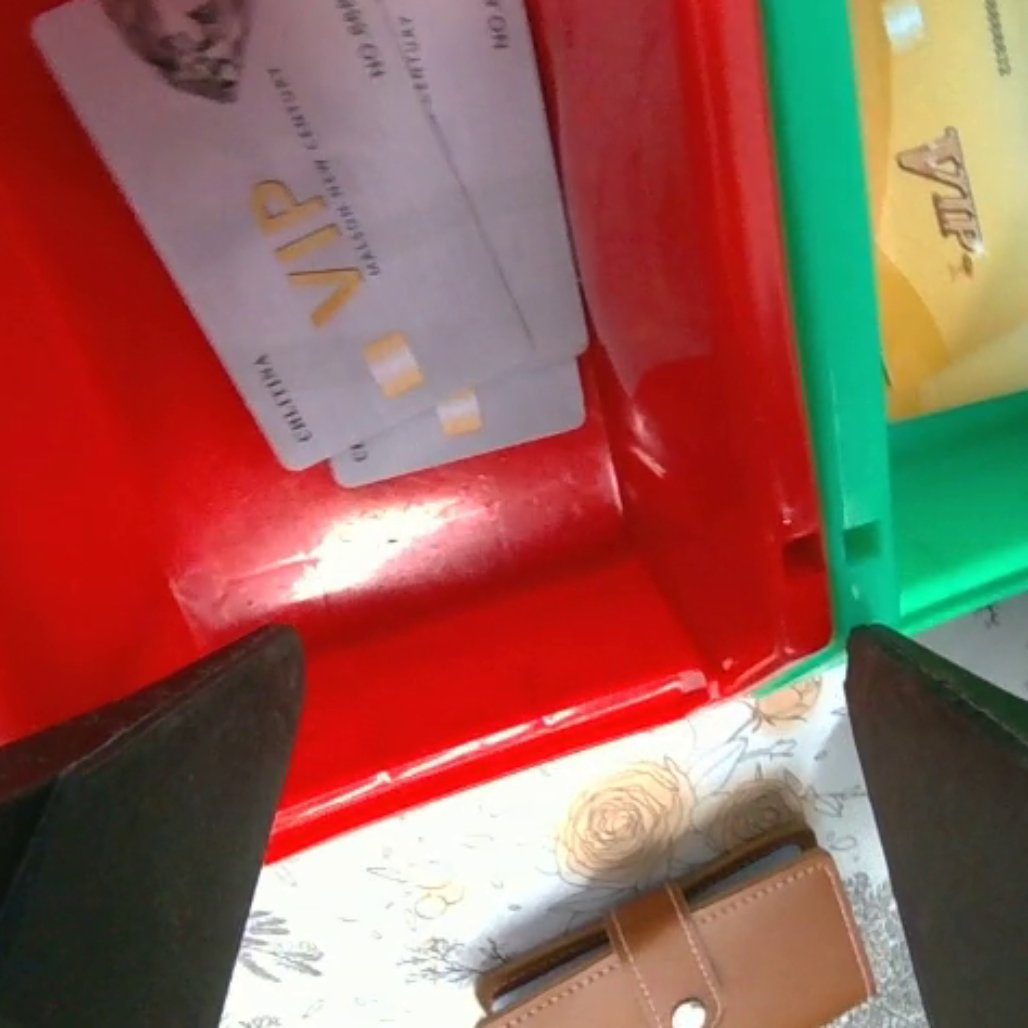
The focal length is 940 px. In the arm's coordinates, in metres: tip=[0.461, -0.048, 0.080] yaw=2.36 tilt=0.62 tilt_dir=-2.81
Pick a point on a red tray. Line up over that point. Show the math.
Red tray: at (543, 593)
Where the gripper would land: (494, 516)
Offset right in the picture ~ 0.009 m
Offset up in the picture ~ -0.018 m
Picture right, in the arm's axes = (cos(yaw), sin(yaw)) = (cos(2.36), sin(2.36)) = (-0.710, 0.704)
Picture up, in the arm's axes = (-sin(yaw), cos(yaw)) = (-0.704, -0.710)
Move = offset right * picture right + offset up * picture up = 0.009 * (-0.710, 0.704) + (-0.018) * (-0.704, -0.710) = (0.006, 0.019) m
New position = tip + move = (0.461, -0.048) + (0.006, 0.019) = (0.467, -0.029) m
Distance to move = sqrt(0.006**2 + 0.019**2) = 0.01992 m
Lined up before moving (within 0.02 m)? 0.01992 < 0.02, so yes
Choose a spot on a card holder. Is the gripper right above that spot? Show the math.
Card holder: at (729, 951)
Where the gripper would land: (494, 516)
Offset right in the picture ~ 0.055 m
Offset up in the picture ~ -0.120 m
Picture right, in the arm's axes = (cos(yaw), sin(yaw)) = (cos(2.36), sin(2.36)) = (-0.710, 0.704)
Picture up, in the arm's axes = (-sin(yaw), cos(yaw)) = (-0.704, -0.710)
Move = offset right * picture right + offset up * picture up = 0.055 * (-0.710, 0.704) + (-0.120) * (-0.704, -0.710) = (0.045, 0.124) m
New position = tip + move = (0.461, -0.048) + (0.045, 0.124) = (0.506, 0.076) m
Distance to move = sqrt(0.045**2 + 0.124**2) = 0.132 m
Lined up (within 0.02 m)? 0.132 >= 0.02, so no
